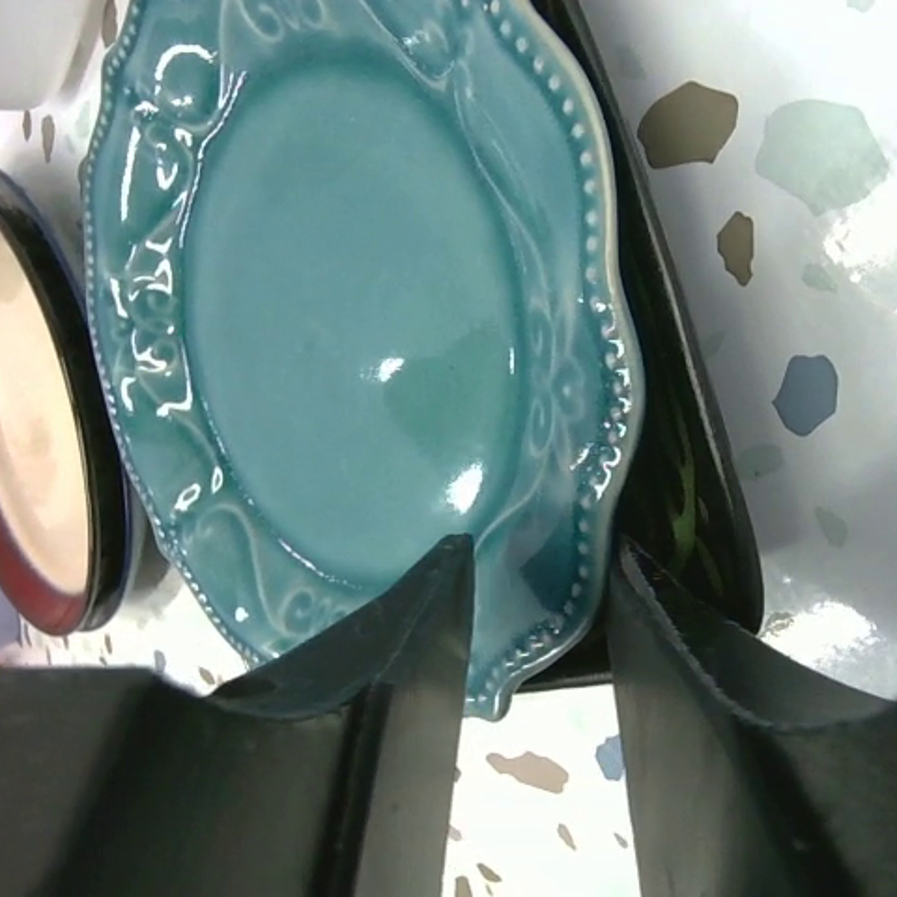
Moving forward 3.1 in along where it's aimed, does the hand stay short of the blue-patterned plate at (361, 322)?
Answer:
nope
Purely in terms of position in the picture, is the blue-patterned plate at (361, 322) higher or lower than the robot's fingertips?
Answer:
higher
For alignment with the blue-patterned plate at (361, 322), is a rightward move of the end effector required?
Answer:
nope
